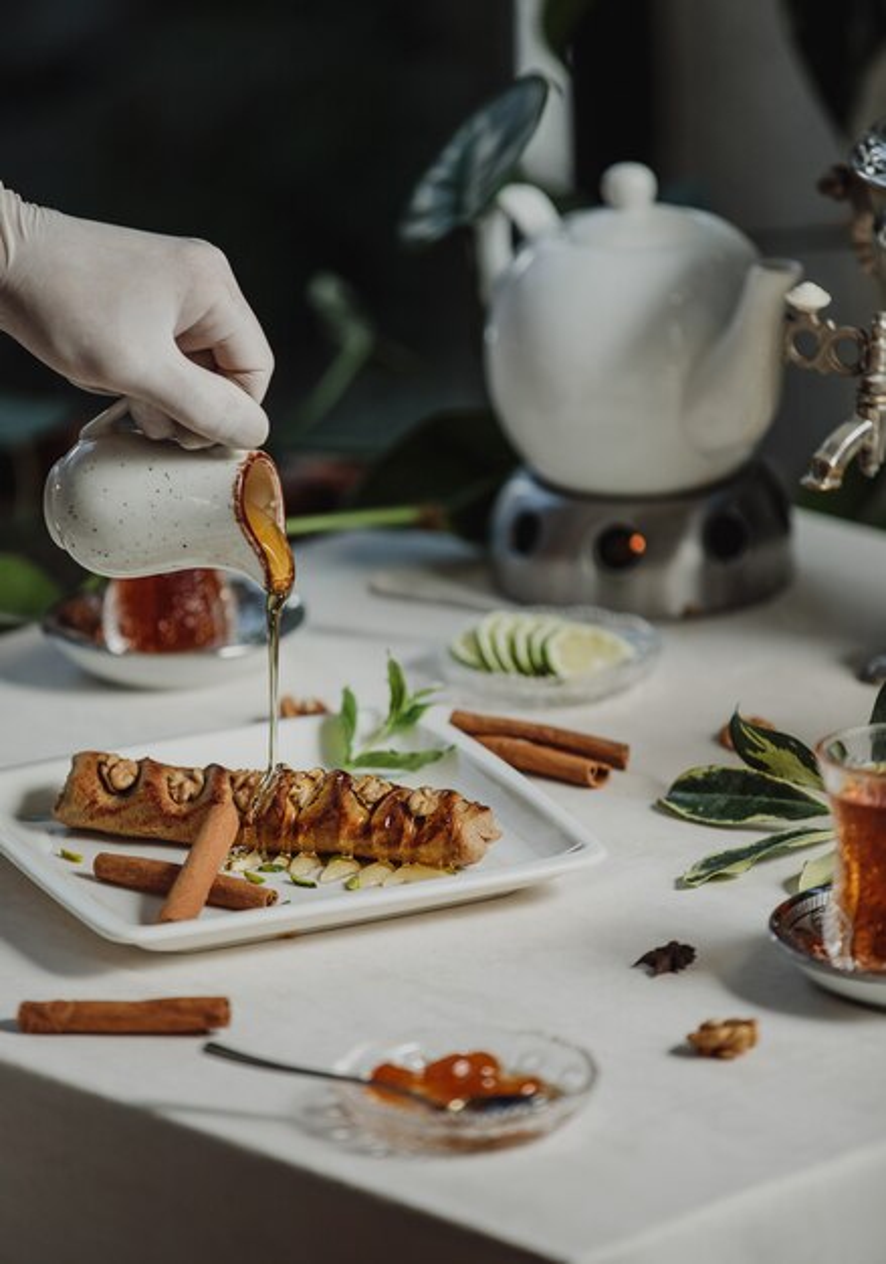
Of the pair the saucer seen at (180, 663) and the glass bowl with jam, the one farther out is the saucer.
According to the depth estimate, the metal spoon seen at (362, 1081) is 3.8 ft from the camera.
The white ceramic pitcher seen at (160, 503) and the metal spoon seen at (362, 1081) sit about 1.0 ft from each other.
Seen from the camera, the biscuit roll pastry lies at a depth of 4.5 ft.
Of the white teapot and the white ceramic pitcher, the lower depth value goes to the white ceramic pitcher.
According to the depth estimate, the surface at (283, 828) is 4.4 ft from the camera.
